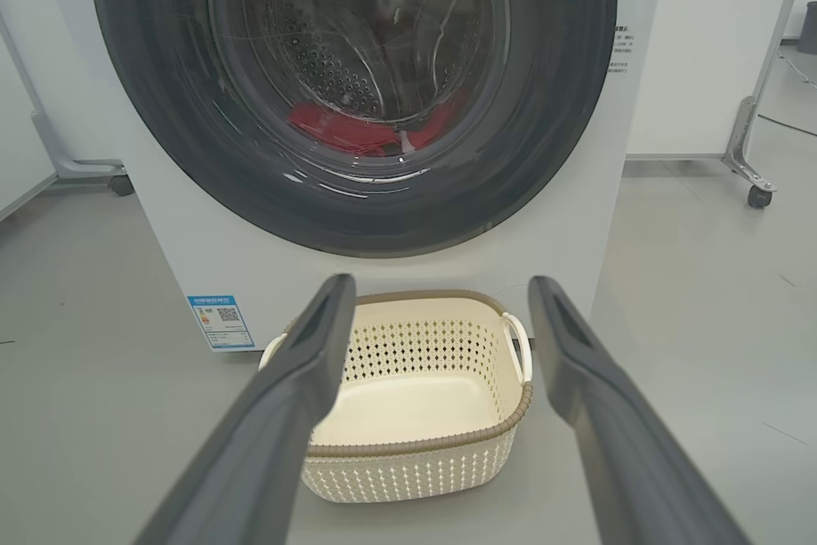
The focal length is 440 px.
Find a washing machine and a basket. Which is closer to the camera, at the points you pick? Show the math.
Washing machine: at (364, 61), depth ≈ 52.9 cm
Basket: at (419, 443), depth ≈ 40.1 cm
Comparison: 40.1 < 52.9
Answer: basket
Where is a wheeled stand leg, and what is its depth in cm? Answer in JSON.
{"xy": [764, 190], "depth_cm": 103.7}
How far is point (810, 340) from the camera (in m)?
0.694
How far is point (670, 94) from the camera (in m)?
1.060
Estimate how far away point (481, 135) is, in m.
0.489
